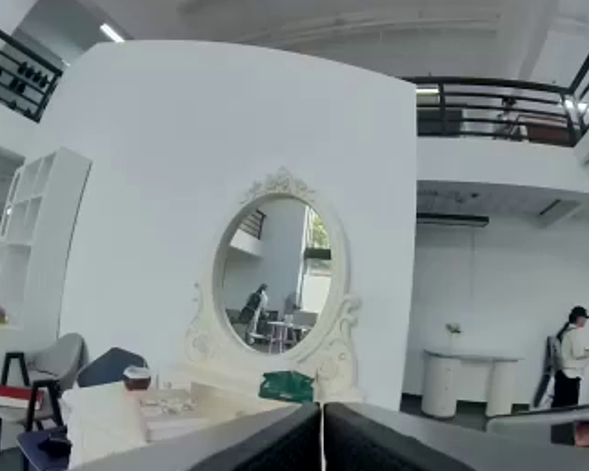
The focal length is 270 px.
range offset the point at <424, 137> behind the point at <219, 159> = 5.0 ft
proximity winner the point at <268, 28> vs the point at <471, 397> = the point at <471, 397>
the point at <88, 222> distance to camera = 4.7 ft
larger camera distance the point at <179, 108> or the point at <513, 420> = the point at <179, 108>
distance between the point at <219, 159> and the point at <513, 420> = 4.0 ft
